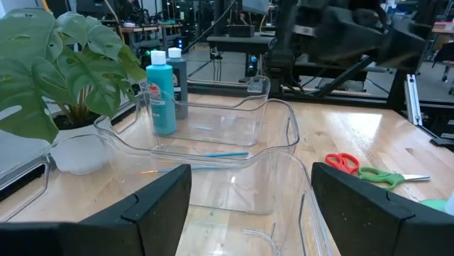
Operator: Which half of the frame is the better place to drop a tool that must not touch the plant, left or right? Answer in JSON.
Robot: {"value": "right"}
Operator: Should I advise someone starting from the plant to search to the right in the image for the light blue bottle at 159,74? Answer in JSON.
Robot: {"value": "yes"}
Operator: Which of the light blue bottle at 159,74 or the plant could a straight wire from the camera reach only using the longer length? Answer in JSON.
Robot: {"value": "the light blue bottle"}
